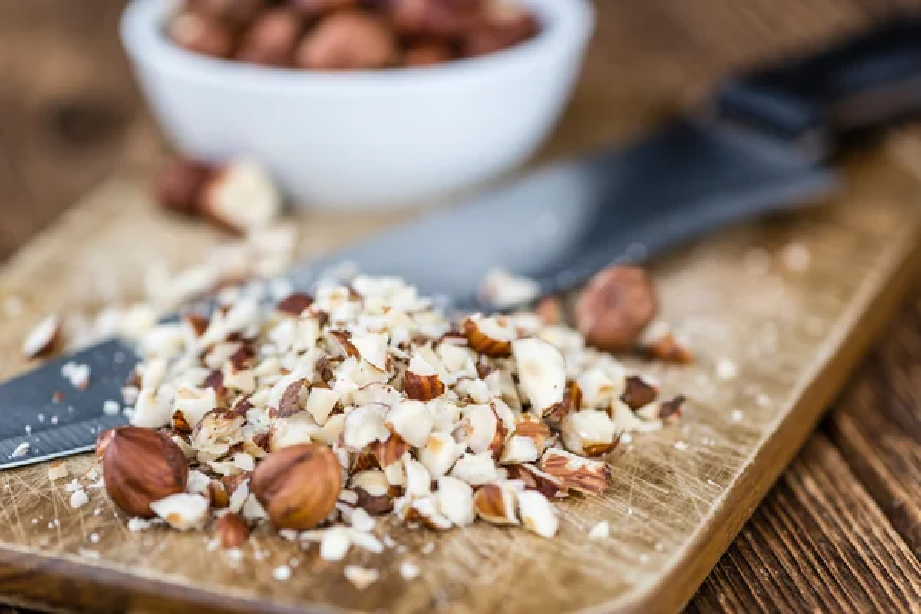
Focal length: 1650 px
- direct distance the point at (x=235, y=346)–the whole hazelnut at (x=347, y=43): 71 mm
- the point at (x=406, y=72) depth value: 288 mm
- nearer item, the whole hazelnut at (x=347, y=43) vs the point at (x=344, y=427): The point at (x=344, y=427)
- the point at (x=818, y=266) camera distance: 286 mm
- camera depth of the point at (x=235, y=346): 238 mm
